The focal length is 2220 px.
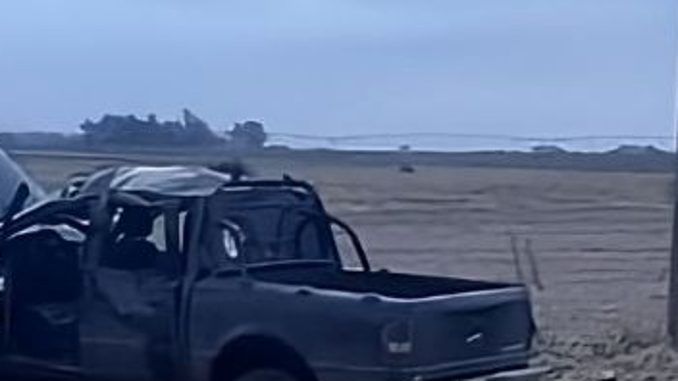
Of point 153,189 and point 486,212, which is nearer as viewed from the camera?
point 153,189

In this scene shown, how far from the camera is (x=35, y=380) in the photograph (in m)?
14.4

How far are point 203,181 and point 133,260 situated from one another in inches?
29.5

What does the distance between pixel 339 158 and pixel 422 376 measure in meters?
55.5

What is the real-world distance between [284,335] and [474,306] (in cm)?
113

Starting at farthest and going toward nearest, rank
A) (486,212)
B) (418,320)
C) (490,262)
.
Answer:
(486,212) → (490,262) → (418,320)

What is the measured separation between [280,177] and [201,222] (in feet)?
4.15

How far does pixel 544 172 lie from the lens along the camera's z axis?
77100 mm

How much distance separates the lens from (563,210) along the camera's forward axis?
49.2 m

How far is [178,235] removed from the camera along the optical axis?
13.7 metres

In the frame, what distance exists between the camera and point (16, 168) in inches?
662

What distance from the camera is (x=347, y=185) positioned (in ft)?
182

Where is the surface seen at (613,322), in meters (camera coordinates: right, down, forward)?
(2.71, 1.30, 21.88)

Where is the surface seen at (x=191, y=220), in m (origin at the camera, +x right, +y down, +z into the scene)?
(-0.90, 0.18, 13.58)

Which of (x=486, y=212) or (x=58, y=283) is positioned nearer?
(x=58, y=283)

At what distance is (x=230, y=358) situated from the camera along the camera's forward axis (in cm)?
1321

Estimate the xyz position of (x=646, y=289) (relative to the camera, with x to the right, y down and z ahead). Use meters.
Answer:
(3.72, 1.20, 26.90)

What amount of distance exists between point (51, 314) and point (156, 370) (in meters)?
1.03

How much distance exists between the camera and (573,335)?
2029cm

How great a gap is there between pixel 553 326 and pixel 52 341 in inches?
325

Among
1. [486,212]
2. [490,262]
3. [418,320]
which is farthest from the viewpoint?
[486,212]

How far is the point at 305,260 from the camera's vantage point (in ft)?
46.4

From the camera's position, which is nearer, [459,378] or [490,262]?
[459,378]
